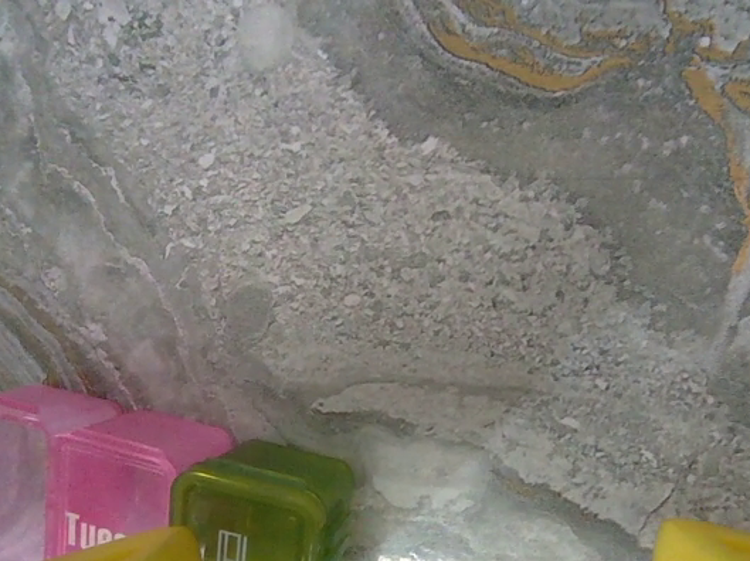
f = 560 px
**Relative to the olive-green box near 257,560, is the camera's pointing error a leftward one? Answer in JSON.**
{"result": "no"}

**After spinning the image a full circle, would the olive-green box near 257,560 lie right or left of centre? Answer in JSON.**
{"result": "left"}

